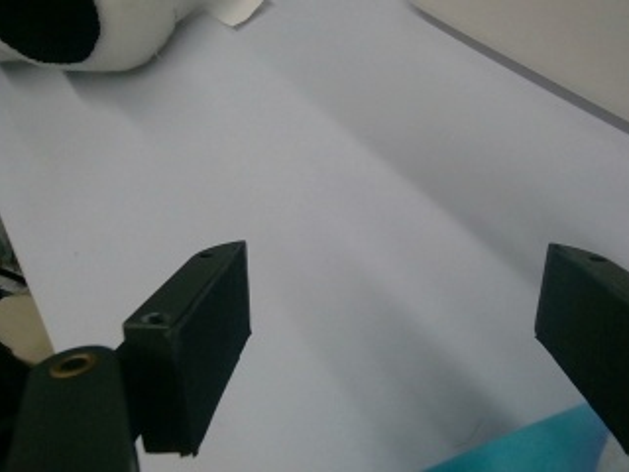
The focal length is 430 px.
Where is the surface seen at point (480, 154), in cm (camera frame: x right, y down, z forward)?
(8.4, -4.1, 20.8)

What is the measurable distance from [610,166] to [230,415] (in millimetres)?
205

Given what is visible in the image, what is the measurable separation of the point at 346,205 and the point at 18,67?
35.9cm

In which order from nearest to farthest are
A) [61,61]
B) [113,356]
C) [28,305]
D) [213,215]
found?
[113,356] → [213,215] → [61,61] → [28,305]

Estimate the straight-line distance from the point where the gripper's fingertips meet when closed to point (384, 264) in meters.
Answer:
0.09

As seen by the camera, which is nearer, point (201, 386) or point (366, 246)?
point (201, 386)

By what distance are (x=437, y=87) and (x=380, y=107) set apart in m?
0.03

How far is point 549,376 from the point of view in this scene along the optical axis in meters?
0.16

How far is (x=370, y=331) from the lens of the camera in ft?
0.62

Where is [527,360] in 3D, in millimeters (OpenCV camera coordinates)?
(84, 49, 161)

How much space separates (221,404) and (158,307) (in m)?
0.14

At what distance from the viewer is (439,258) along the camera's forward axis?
7.56 inches

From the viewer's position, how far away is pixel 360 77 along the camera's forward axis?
0.850ft

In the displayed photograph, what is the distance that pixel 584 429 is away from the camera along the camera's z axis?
0.333ft

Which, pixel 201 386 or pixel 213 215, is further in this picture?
pixel 213 215

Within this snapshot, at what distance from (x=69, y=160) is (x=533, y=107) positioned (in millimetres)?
305

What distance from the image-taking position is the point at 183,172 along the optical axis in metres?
0.27

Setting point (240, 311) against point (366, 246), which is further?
point (366, 246)

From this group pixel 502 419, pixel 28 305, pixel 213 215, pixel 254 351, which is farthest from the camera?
pixel 28 305

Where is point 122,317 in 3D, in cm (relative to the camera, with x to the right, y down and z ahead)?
(-10.2, 4.4, 23.8)

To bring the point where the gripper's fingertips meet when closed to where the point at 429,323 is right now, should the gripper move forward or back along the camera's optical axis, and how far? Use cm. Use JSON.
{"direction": "forward", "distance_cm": 6.9}

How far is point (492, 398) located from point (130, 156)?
262mm

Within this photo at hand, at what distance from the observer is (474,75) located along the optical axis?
0.757 feet

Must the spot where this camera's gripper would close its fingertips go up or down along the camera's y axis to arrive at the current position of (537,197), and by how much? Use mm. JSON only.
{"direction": "up", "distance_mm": 24}

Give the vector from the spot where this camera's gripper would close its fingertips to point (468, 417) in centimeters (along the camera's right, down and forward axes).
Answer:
(4.1, 6.4, 4.9)

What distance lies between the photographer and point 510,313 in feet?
0.56

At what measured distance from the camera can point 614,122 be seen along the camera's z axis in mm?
191
